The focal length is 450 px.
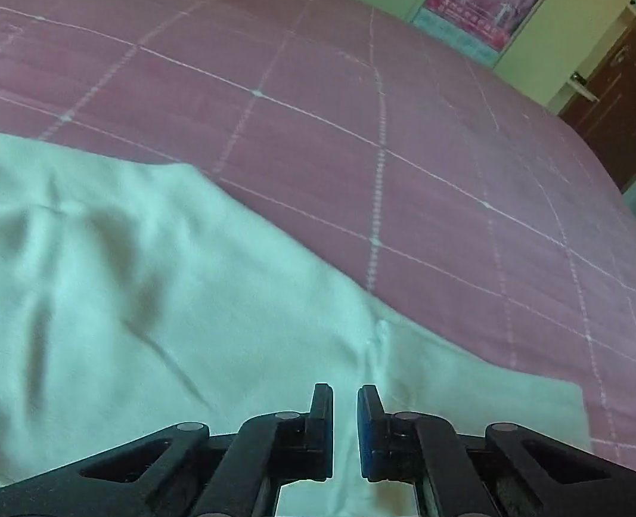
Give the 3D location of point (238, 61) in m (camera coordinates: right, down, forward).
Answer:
(-0.093, -0.226, 0.476)

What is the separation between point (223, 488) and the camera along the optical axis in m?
0.07

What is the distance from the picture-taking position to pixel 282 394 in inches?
9.30

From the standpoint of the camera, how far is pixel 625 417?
1.124 feet

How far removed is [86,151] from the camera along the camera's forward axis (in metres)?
0.30

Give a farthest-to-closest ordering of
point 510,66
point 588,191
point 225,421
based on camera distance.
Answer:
point 510,66
point 588,191
point 225,421

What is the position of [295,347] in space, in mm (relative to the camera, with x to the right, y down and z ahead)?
(-13, 52, 260)

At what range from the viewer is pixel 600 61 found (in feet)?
6.47

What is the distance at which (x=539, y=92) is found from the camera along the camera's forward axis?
1774 millimetres

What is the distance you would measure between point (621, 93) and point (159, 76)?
105.16 inches

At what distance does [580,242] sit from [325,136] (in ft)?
1.25

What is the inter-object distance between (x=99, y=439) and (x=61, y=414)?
0.86 inches

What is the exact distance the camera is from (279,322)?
0.27 meters

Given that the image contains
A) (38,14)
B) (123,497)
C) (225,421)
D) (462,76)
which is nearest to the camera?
(123,497)

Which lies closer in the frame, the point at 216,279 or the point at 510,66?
the point at 216,279

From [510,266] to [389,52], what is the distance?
1.637ft

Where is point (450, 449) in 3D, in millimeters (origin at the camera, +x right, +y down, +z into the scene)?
(27, 39, 84)

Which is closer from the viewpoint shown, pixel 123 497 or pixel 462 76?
pixel 123 497

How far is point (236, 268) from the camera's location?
0.916ft

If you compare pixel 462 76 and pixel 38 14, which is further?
pixel 462 76

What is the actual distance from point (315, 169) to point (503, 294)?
0.21 metres

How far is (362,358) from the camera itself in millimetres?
275

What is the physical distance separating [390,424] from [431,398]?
0.18 metres
